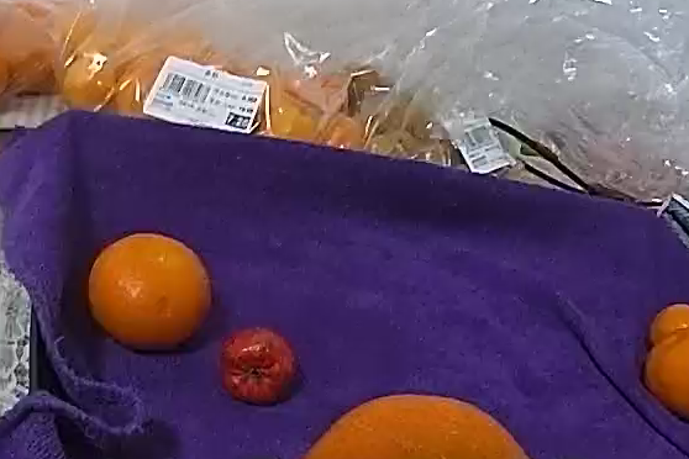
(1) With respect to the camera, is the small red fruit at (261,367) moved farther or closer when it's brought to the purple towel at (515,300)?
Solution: farther
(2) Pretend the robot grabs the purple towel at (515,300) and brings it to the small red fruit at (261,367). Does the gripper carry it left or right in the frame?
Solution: left
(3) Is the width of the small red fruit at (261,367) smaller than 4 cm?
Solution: yes
